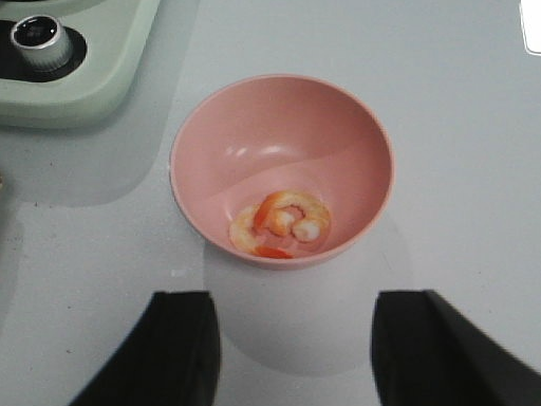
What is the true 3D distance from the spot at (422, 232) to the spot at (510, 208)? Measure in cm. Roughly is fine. Around 7 centimeters.
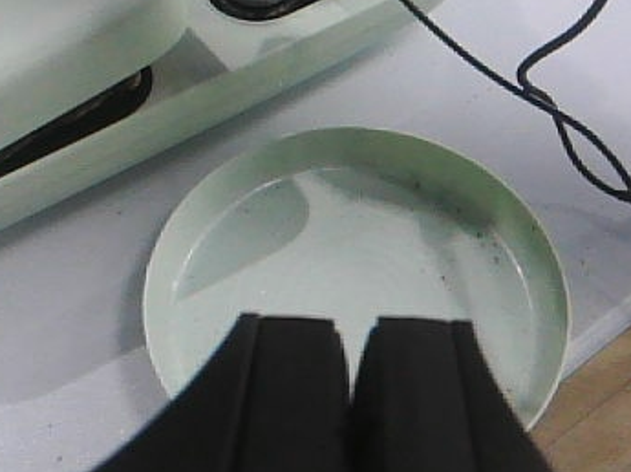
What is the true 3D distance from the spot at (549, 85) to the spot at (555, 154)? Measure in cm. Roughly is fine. Around 5 centimeters.
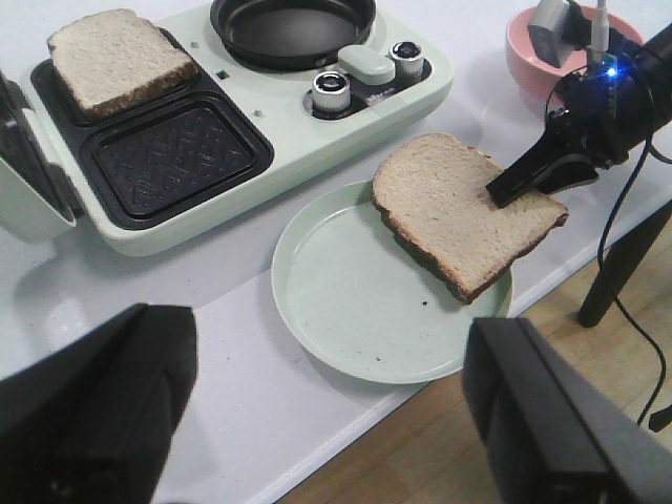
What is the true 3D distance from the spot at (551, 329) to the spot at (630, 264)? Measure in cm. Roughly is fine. Around 31 centimeters.
